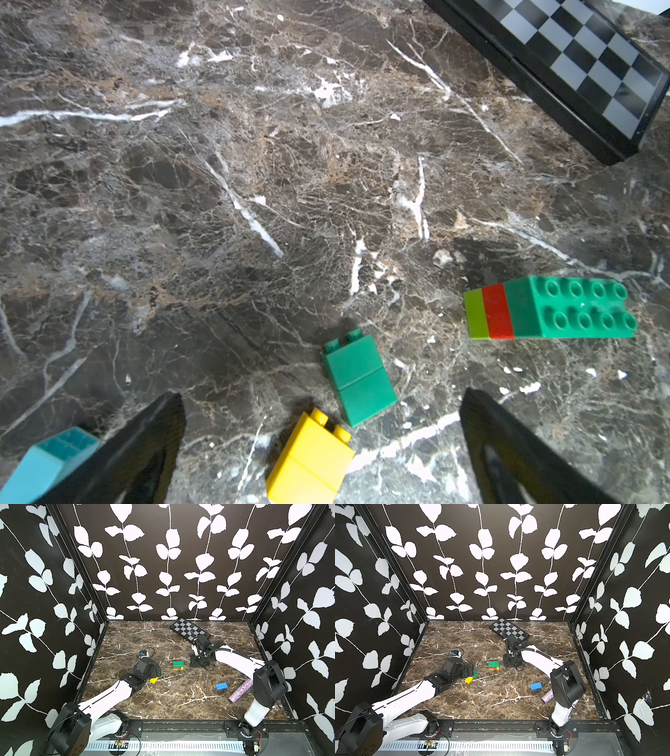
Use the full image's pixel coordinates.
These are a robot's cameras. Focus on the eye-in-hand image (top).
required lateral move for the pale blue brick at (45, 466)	left
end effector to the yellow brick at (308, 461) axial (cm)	2.3
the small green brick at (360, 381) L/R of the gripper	right
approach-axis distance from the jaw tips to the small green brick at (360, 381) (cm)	5.2
